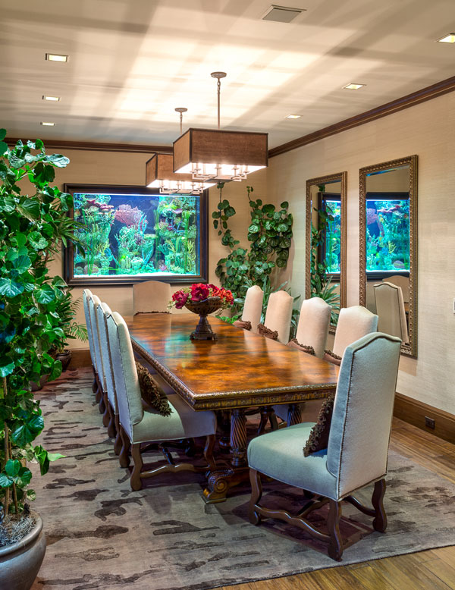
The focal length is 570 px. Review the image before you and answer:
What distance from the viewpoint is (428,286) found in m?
4.65

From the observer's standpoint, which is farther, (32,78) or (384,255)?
(384,255)

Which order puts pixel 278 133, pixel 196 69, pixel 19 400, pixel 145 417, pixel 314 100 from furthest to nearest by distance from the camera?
1. pixel 278 133
2. pixel 314 100
3. pixel 196 69
4. pixel 145 417
5. pixel 19 400

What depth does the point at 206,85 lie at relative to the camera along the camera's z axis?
4496 millimetres

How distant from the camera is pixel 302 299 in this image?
6.87 meters

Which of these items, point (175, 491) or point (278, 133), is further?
point (278, 133)

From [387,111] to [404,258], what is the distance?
1.35 metres

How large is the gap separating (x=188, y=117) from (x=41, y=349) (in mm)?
4136

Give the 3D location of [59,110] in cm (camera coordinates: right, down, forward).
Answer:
(-159, -174, 536)

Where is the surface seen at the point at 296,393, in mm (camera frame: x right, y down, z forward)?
(362, 516, 2965)

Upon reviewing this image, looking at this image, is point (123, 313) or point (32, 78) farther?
point (123, 313)

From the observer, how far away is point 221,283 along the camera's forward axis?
772 cm

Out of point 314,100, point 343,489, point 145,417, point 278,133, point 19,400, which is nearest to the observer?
point 19,400

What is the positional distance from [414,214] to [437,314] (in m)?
0.86

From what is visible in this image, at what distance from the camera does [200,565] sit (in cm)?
261

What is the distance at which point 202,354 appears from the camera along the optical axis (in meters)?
3.83

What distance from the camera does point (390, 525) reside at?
9.80 ft

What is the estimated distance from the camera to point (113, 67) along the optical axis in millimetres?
4023

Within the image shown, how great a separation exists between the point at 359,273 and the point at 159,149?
10.6 ft

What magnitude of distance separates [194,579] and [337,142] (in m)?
4.69

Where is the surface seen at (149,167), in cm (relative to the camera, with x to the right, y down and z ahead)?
(-78, -126, 562)

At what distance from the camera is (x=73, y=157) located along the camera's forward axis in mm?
7043

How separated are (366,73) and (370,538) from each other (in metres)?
3.14
